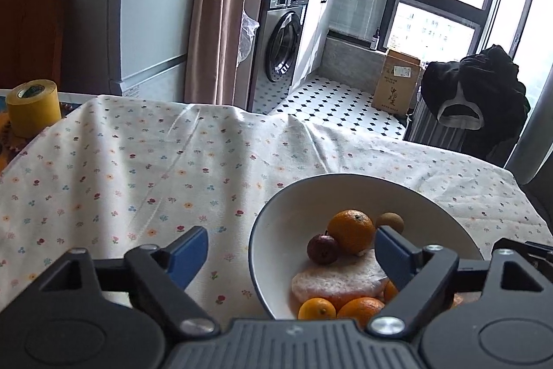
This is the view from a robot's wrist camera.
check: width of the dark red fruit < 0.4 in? no
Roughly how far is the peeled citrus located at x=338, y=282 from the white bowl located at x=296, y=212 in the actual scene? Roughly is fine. 3 in
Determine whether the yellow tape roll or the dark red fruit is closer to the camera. the dark red fruit
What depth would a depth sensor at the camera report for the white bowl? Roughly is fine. 11 in
